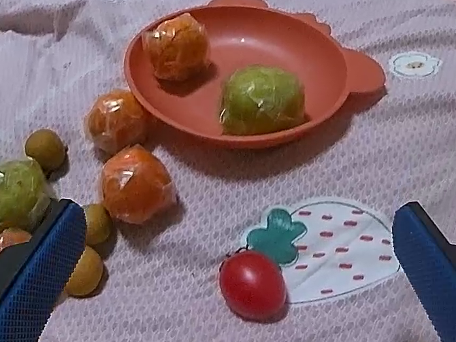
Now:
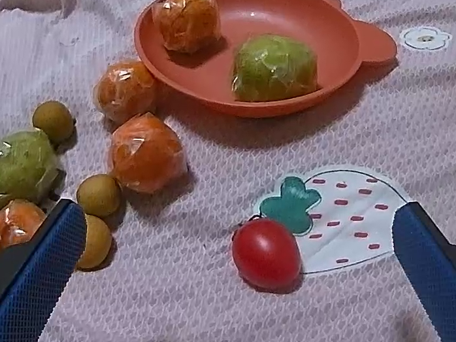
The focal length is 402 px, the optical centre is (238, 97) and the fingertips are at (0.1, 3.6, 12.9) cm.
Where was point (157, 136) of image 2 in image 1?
[146, 169]
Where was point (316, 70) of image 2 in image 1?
[303, 102]
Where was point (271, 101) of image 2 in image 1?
[258, 134]
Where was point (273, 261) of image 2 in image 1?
[259, 292]
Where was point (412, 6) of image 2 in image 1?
[402, 31]
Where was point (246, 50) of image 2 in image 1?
[234, 83]
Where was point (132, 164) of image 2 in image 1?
[122, 196]
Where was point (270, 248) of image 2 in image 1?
[256, 279]
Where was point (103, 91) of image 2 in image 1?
[93, 122]
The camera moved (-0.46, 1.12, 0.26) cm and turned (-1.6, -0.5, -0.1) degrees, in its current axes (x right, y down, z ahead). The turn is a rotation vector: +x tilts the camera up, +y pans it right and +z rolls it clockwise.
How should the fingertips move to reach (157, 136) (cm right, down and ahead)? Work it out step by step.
Same point in image 1: (146, 169)
Lens distortion: too large to triangulate
Depth ≈ 19.0 cm
Right of the camera = (x - centre x) · depth / focal length = (157 - 238) · 19.0 / 402 = -3.8 cm
Down from the camera = (y - centre y) · depth / focal length = (136 - 97) · 19.0 / 402 = 1.8 cm
From the fingertips = (right, down, depth) - fingertips = (-3.8, 1.8, 19.0) - (0.1, 3.6, 12.9) = (-3.9, -1.8, 6.1) cm
Between the fingers? no
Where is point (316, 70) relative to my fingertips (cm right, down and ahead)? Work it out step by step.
Same point in image 1: (303, 102)
Lens distortion: small
Without the rotation = (303, 102) rotated by (1.6, 0.5, 0.1) degrees = (307, 91)
Disparity in y = 91 - 70 = 21 px
Pixels from centre = 91 - 97 = -6 px
Depth = (focal length · move down - pixels from centre · move ahead) / disparity = (402 · 1.12 - (-6) · 0.26) / 21 = (450.24 - (-1.56)) / 21 = 451.8 / 21 = 21.5 cm
Right of the camera = (x - centre x) · depth / focal length = (316 - 238) · 21.5 / 402 = 4.2 cm
Down from the camera = (y - centre y) · depth / focal length = (70 - 97) · 21.5 / 402 = -1.4 cm
From the fingertips = (right, down, depth) - fingertips = (4.2, -1.4, 21.5) - (0.1, 3.6, 12.9) = (4.1, -5.0, 8.6) cm
Between the fingers? no
